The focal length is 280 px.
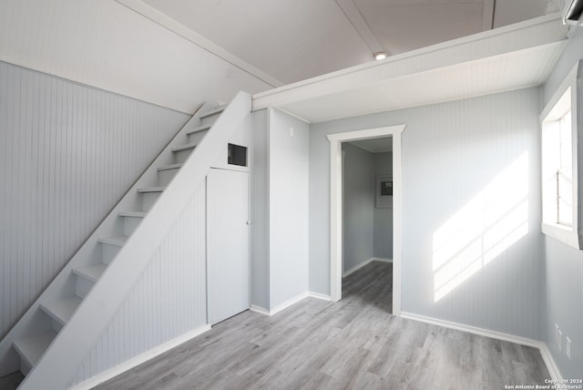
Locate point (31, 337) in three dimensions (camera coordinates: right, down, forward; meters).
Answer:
(-1.93, 1.06, 2.09)

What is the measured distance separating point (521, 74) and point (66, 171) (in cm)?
381

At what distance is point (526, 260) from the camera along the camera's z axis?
2.52 m

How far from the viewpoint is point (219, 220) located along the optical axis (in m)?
2.94

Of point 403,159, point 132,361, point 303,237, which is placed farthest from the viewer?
point 303,237

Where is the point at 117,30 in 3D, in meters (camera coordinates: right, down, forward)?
(-1.61, -1.52, 2.61)

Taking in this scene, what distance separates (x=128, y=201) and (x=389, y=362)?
2.71m

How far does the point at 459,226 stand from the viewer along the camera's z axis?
283cm

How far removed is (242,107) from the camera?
315 centimetres

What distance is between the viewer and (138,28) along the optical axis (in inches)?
108

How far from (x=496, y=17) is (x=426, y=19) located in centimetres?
74

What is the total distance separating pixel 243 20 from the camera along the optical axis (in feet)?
10.6

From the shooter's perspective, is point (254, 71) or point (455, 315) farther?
point (254, 71)

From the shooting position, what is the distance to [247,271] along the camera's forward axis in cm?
326

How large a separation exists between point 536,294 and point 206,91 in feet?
13.1

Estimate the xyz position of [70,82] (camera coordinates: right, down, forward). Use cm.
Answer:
(-185, -94, 236)

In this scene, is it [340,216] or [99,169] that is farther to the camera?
[340,216]

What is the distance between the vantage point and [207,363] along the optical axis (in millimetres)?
2246

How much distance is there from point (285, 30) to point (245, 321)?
11.6 ft

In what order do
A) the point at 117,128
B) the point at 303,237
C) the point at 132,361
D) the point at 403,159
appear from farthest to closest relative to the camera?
the point at 303,237, the point at 403,159, the point at 117,128, the point at 132,361

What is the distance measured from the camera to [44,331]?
2168 mm

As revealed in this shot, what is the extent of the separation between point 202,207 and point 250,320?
1317mm
